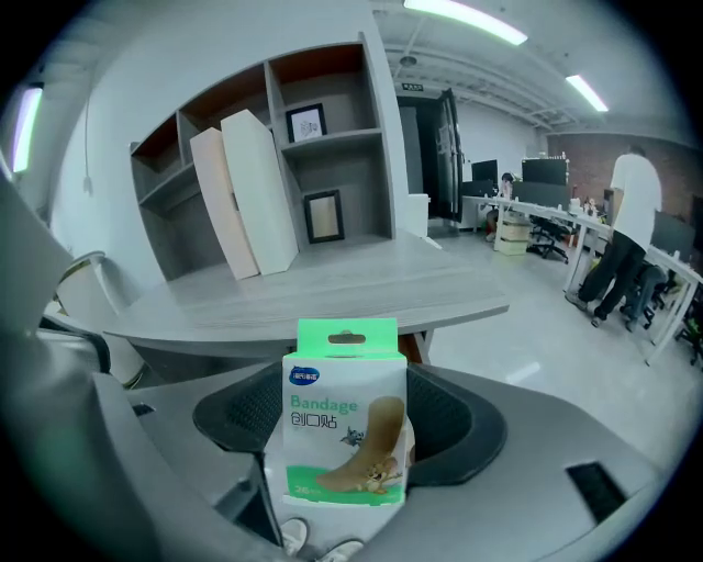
Estimate the camera's range to point (406, 404).
[A] 0.16 m [B] 0.34 m [C] 0.71 m [D] 0.08 m
Answer:
[D]
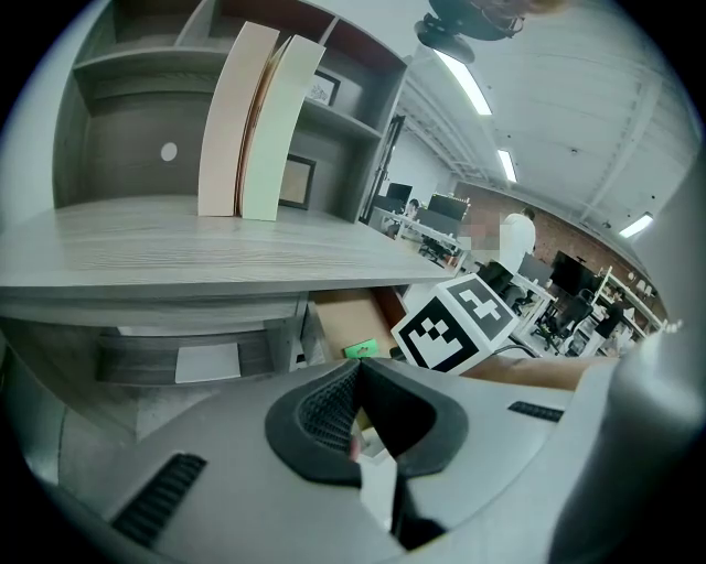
Estimate the camera's range to point (256, 275).
[A] 0.05 m [B] 0.12 m [C] 0.26 m
Answer:
[B]
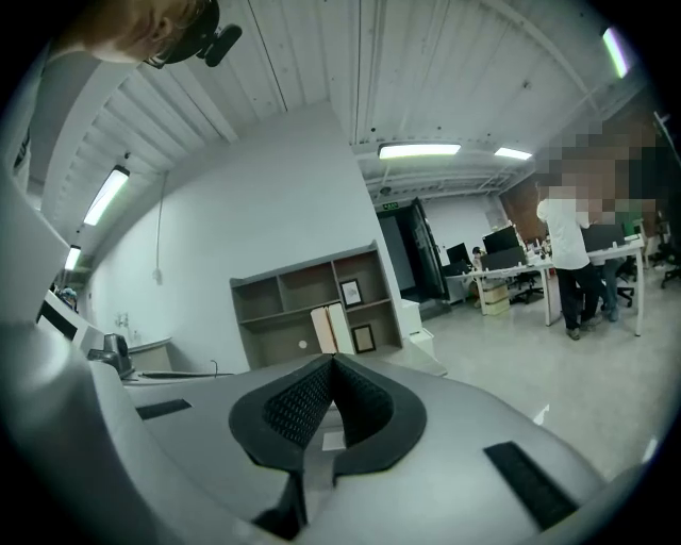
Estimate the camera's range to point (409, 284).
[A] 8.23 m [B] 1.71 m [C] 0.78 m [D] 3.75 m
Answer:
[D]
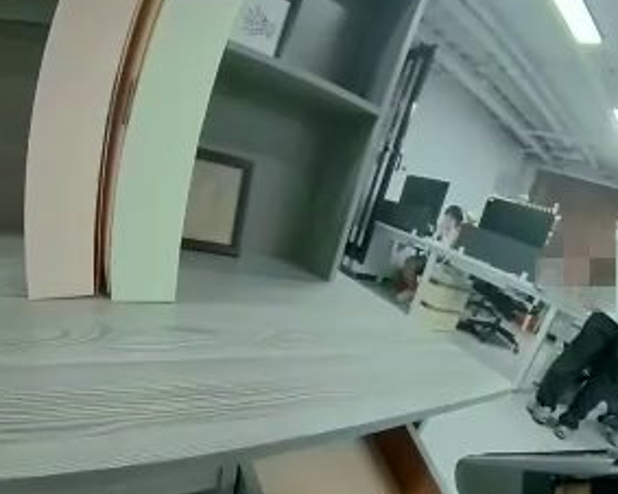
Estimate the camera's range to point (391, 186).
[A] 6.25 m [B] 3.60 m [C] 10.83 m
Answer:
[B]
